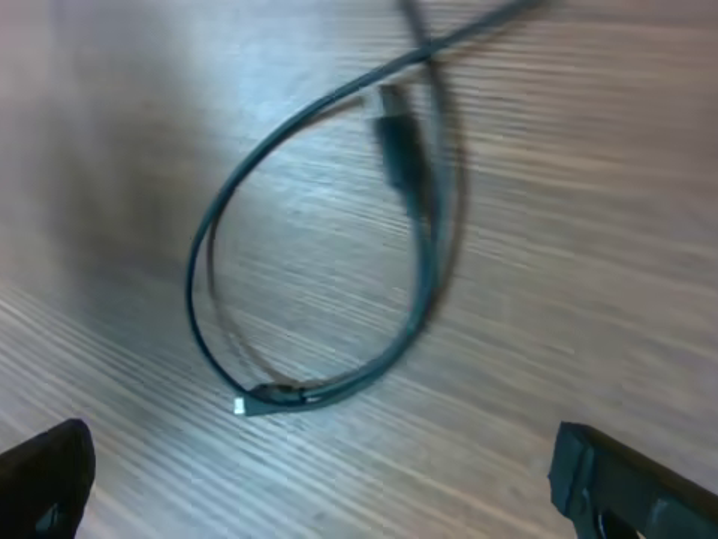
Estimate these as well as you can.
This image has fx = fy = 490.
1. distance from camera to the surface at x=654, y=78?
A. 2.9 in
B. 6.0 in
B
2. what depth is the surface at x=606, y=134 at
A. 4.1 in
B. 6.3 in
B
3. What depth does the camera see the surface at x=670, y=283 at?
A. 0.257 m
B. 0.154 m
B
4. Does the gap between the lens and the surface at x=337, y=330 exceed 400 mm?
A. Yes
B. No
B
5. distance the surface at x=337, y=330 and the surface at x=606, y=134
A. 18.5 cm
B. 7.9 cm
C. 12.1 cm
C
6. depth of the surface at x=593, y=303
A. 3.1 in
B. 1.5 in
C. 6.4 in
C
